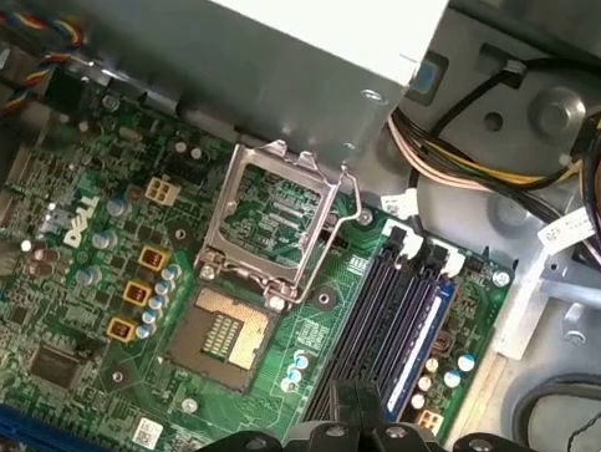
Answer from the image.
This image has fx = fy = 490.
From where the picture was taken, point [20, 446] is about 23.8 centimeters away.
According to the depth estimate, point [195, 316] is 23.4 centimeters from the camera.
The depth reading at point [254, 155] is 21.4 centimeters.
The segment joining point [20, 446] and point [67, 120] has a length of 15.8 centimeters.
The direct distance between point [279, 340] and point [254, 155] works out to 8.9 centimeters.
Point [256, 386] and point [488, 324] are 11.6 centimeters apart.
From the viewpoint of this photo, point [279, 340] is 23.5 centimeters away.
